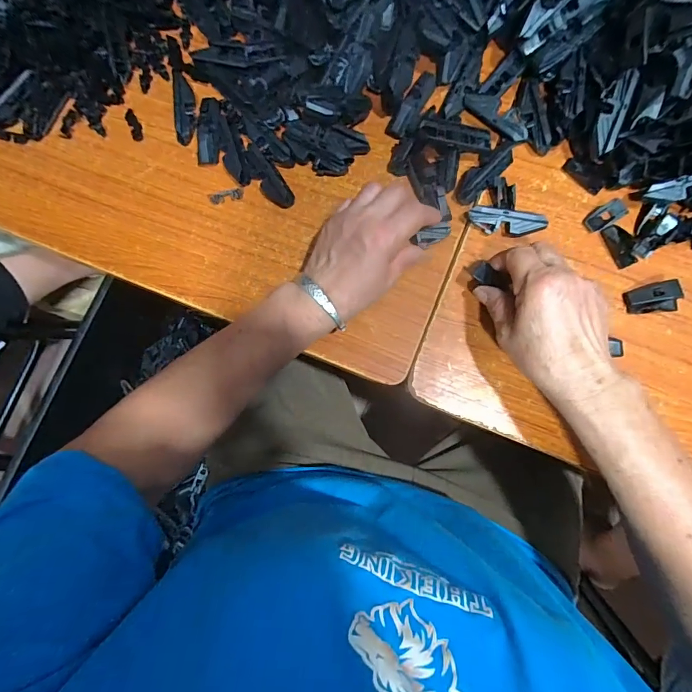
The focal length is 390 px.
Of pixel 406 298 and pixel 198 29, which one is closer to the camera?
pixel 406 298

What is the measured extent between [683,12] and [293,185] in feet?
1.143

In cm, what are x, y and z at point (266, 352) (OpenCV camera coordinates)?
(-6.4, 0.5, 31.5)

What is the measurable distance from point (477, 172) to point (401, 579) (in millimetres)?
354

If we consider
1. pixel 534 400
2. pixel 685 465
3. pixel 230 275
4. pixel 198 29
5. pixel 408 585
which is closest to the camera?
pixel 408 585

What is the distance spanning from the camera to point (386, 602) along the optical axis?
219 mm

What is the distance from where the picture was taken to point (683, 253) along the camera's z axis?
1.227 ft

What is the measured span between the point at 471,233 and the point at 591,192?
0.406ft

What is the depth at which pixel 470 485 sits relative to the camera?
453mm

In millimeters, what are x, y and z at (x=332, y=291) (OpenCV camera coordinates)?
(-11, -45, 322)

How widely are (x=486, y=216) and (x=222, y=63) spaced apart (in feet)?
1.029

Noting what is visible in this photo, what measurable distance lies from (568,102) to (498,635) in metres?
0.429

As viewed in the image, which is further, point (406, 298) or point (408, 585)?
point (406, 298)

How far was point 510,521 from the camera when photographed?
42.3cm

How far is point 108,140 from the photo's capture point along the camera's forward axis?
429mm

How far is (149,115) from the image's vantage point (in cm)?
43.1

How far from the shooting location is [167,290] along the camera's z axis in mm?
396

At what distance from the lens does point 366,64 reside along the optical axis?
38.3 cm

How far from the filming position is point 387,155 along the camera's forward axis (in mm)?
406

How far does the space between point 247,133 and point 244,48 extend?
86 mm

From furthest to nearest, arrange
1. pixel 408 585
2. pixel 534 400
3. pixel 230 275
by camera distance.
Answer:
pixel 230 275 → pixel 534 400 → pixel 408 585

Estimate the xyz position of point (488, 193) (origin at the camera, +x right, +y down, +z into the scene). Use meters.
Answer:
(0.140, -0.151, 0.389)
